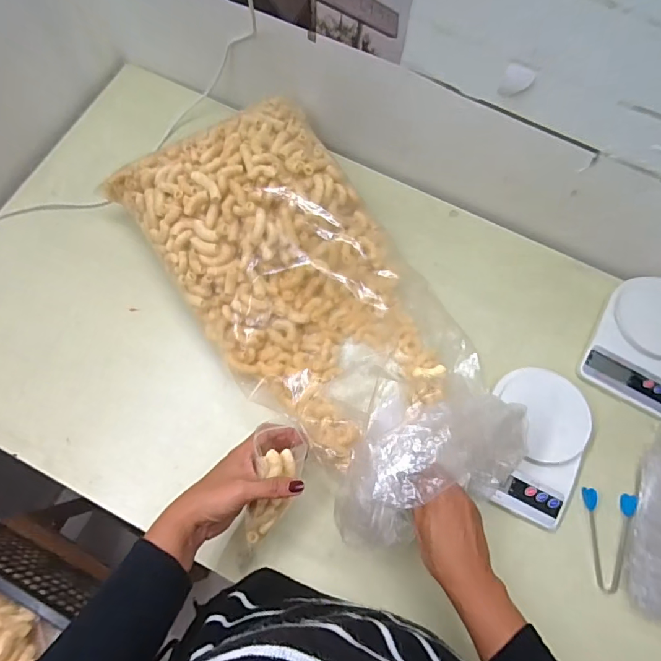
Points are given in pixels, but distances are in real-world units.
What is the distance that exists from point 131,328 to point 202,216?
7.68 inches

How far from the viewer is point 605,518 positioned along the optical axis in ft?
1.851

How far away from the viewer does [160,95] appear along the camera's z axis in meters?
0.736

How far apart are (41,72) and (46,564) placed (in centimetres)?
69.1

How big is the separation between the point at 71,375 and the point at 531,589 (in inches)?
24.79

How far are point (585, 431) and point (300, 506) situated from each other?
360mm

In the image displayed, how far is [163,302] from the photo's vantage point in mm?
644

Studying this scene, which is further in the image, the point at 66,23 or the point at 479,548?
the point at 66,23

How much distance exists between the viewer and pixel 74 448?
585 mm

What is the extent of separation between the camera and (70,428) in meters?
0.594

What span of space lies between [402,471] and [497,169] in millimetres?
448

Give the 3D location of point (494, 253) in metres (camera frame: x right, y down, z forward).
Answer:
(0.244, -0.114, 0.688)

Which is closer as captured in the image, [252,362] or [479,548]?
[479,548]

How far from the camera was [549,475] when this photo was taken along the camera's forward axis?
0.568m

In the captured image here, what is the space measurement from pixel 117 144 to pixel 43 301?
0.273 meters

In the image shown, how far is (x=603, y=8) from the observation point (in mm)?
400

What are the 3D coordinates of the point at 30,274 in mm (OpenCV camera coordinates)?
(-426, -79, 657)

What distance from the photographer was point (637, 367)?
2.006 feet

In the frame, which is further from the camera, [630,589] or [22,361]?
[22,361]

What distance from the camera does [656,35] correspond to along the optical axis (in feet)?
1.331

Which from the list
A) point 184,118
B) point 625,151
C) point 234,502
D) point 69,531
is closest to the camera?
point 234,502

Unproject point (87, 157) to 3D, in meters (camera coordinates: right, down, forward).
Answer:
(-0.376, -0.268, 0.716)

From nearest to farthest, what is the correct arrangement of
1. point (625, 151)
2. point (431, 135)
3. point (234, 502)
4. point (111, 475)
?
point (234, 502)
point (625, 151)
point (111, 475)
point (431, 135)
